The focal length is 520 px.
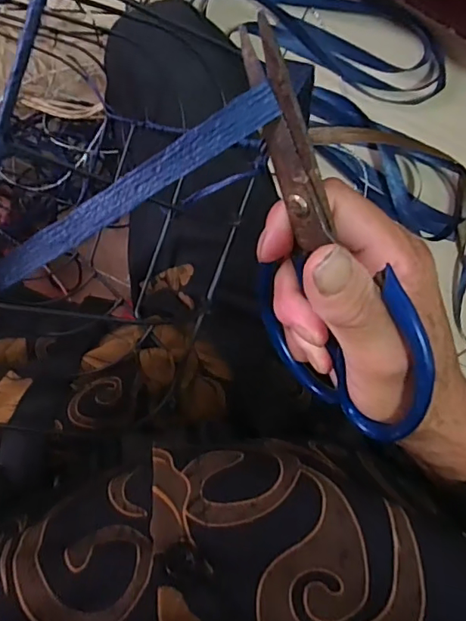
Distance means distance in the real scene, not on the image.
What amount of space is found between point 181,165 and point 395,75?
812 mm

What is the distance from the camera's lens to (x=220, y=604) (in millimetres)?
174

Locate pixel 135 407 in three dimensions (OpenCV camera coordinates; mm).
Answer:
(-56, 56, 295)

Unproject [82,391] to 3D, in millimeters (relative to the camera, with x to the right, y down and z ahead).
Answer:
(-94, 51, 317)

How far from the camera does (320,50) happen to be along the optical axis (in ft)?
2.728

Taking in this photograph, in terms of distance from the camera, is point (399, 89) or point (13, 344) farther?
point (399, 89)

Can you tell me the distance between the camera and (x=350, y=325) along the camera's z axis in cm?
18.8

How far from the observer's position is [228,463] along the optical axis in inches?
8.49

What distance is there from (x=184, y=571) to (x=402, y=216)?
77.7 centimetres

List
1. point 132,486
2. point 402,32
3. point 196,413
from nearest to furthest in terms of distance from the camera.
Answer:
point 132,486 → point 196,413 → point 402,32

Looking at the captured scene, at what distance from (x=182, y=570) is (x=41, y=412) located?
0.549ft

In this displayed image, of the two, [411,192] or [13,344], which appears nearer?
[13,344]

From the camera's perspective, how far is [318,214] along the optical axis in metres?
0.201

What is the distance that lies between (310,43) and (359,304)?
2.534 ft

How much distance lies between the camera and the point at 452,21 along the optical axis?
0.740 meters

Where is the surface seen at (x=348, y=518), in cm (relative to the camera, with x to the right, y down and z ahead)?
(4.1, 7.5, 19.0)

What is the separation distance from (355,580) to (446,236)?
33.22 inches

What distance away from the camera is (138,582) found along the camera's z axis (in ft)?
0.593

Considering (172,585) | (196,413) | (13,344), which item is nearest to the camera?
(172,585)

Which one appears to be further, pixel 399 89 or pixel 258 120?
pixel 399 89

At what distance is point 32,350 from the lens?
0.430 meters

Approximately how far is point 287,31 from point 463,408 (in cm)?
75.9

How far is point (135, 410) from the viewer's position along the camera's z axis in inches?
11.59
